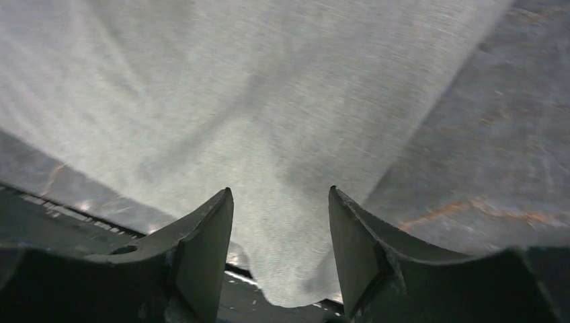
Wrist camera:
Query: Is the napkin at [282, 101] less than 20cm from the gripper's fingertips? Write 1 for yes and 0 for no.
Result: 1
